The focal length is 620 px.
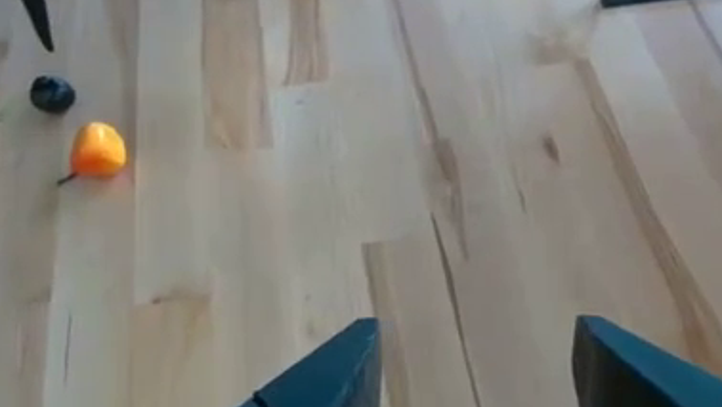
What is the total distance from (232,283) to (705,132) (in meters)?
0.307

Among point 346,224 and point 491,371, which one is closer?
point 491,371

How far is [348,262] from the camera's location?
1.180 feet

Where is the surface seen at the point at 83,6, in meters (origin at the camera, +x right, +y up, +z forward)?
(-0.202, 0.143, 0.492)

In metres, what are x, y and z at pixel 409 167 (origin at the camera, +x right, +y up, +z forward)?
(0.031, 0.022, 0.389)

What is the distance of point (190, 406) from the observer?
326 millimetres

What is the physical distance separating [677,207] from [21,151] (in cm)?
41.1

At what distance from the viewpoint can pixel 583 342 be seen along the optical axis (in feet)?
0.336

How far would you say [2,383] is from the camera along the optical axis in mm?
344

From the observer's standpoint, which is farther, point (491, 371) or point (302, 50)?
point (302, 50)

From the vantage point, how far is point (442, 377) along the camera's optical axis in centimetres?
31.9

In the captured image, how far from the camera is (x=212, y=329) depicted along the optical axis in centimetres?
34.7

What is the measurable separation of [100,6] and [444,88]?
264 mm

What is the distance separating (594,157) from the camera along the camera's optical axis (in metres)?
0.379

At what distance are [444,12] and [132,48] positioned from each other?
0.221 m

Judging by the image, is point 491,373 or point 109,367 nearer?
point 491,373

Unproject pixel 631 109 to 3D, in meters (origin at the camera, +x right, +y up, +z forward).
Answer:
(0.176, 0.061, 0.395)

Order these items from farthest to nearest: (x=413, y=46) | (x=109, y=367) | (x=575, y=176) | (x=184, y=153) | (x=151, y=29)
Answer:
(x=151, y=29) > (x=413, y=46) > (x=184, y=153) > (x=575, y=176) > (x=109, y=367)

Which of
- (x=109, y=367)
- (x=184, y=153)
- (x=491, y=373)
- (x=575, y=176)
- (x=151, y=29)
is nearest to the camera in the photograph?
(x=491, y=373)

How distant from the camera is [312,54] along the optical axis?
0.445 metres

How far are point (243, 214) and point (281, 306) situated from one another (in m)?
0.065

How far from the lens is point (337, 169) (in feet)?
1.292

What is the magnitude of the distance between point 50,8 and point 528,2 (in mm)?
350
